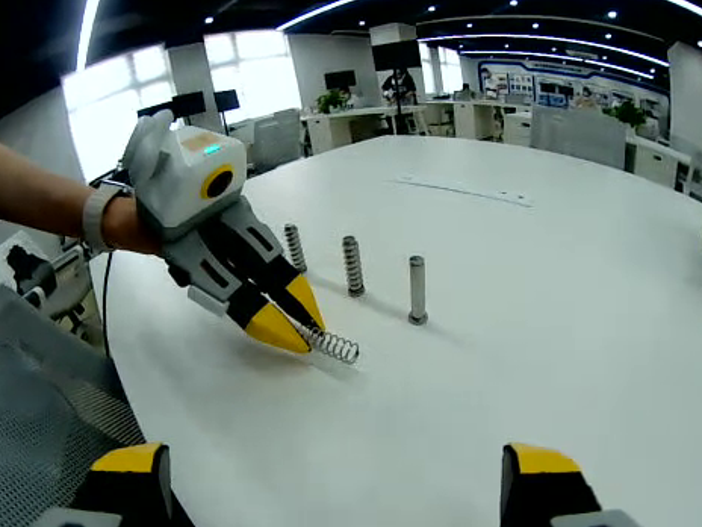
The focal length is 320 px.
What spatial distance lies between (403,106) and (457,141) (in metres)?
3.202

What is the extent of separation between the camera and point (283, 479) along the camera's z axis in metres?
0.155

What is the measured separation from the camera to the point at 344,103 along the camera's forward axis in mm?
4205

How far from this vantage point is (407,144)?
1.034 meters

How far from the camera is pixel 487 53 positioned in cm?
595.7

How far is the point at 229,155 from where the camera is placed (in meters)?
0.191

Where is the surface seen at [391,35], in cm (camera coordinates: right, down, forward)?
(79.6, -435.4, 487.5)

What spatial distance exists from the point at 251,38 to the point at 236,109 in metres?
1.437

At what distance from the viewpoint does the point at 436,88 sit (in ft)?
20.815

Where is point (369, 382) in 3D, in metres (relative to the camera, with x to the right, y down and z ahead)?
(0.014, 0.085, 0.216)

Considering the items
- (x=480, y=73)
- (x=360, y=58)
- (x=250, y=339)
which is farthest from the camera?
(x=480, y=73)

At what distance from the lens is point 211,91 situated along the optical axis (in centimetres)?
411.2

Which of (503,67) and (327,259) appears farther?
(503,67)

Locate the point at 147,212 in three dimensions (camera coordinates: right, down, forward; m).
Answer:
(-0.143, -0.040, 0.191)

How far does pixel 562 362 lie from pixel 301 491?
0.208m

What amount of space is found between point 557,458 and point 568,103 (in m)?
7.700

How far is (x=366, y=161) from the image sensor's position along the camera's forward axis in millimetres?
846

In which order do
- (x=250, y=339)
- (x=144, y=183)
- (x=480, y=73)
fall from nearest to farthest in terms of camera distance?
(x=144, y=183)
(x=250, y=339)
(x=480, y=73)

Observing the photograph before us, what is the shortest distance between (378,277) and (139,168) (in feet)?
0.818

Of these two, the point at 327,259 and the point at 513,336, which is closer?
the point at 513,336

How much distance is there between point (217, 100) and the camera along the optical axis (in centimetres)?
405.6

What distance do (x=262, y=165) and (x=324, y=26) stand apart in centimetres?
450.1

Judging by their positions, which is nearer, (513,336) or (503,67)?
(513,336)
